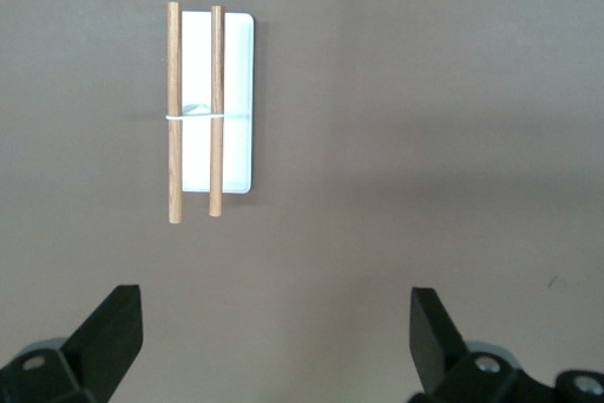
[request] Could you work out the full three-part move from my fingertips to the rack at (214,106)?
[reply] left: 3.7 in, then up: 2.8 in, then forward: 14.3 in
